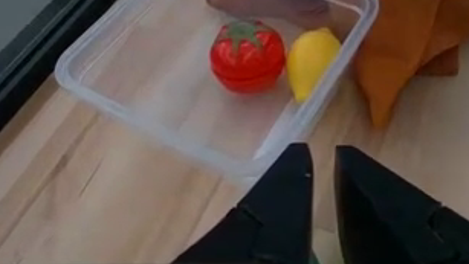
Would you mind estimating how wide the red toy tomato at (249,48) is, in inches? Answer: 2 in
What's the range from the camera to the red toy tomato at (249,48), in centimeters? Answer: 34 cm from the camera.
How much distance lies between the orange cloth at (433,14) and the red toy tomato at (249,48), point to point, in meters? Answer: About 0.13 m.
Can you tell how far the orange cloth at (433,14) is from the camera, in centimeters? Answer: The camera is 35 cm from the orange cloth at (433,14).
